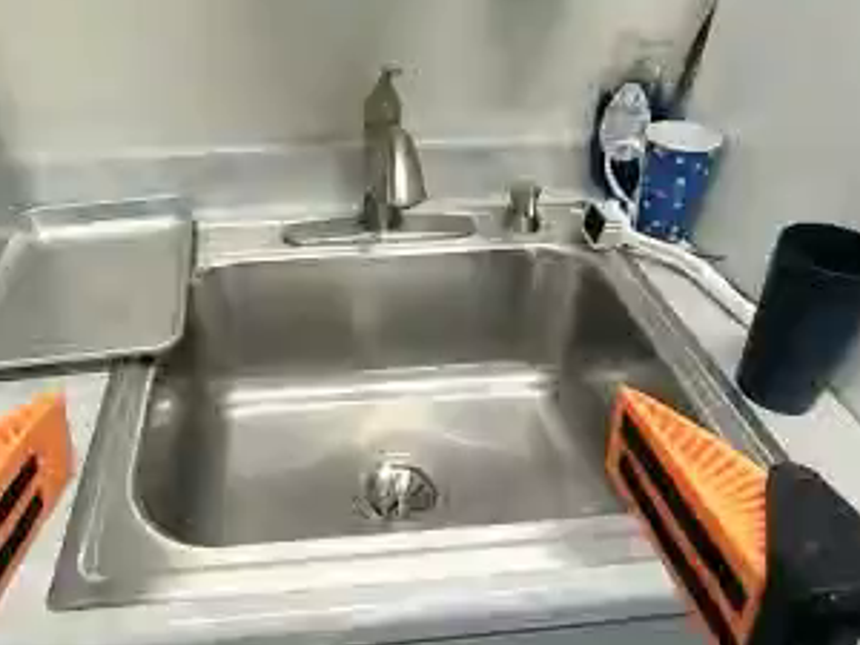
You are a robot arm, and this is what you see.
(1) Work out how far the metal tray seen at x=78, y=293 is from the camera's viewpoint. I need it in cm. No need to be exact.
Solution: About 81 cm.
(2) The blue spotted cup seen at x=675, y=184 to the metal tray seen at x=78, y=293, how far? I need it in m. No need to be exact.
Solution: roughly 0.73 m
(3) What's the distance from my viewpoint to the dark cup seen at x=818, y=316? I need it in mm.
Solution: About 592 mm from the camera.
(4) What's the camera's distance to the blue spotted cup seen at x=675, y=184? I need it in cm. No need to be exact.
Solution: It's 84 cm away.
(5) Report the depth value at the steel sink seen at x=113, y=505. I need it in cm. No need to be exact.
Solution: The steel sink seen at x=113, y=505 sits about 58 cm away.
